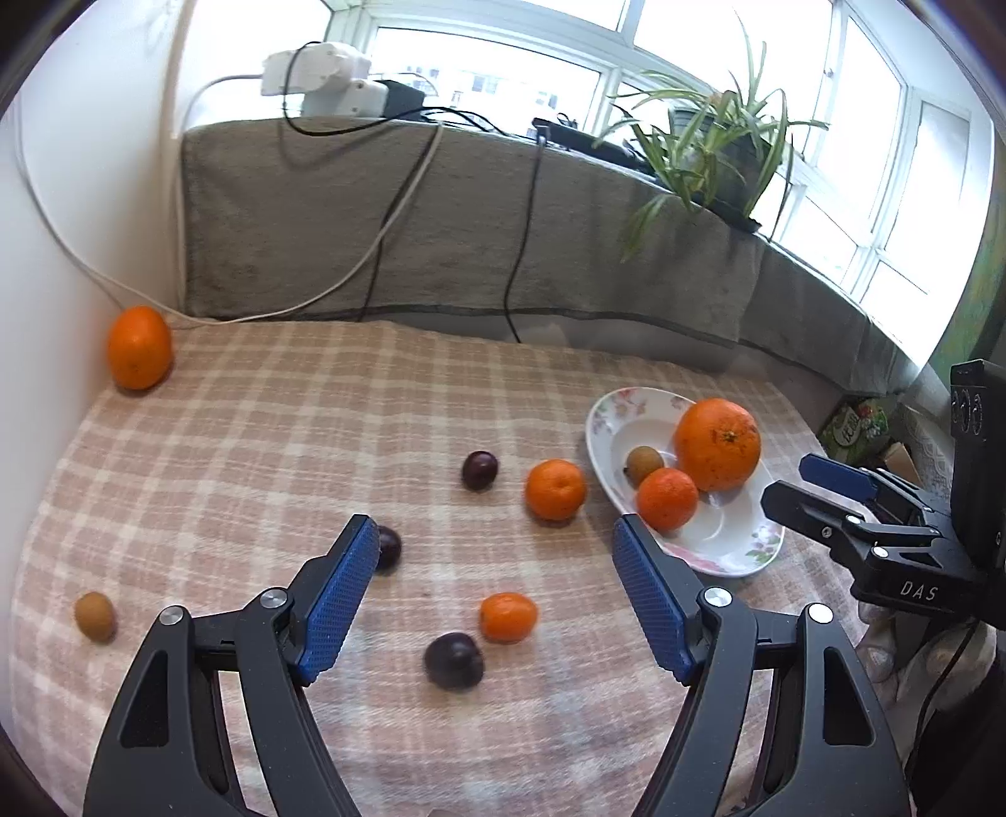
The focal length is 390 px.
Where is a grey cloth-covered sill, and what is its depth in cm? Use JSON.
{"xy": [441, 252], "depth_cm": 33.5}
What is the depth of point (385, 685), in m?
0.138
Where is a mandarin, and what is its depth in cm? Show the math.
Position in the image: (555, 489)
Opposite edges: (555, 459), (555, 525)
Span in pixels = 525 - 459 = 66 px
Real span ≈ 4.0 cm
Distance from the camera = focal length * real span / span in pixels = 390 * 4.0 / 66 = 23.6 cm
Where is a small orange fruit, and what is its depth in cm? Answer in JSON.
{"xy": [508, 618], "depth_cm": 16.0}
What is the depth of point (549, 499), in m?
0.217
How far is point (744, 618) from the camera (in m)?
0.061
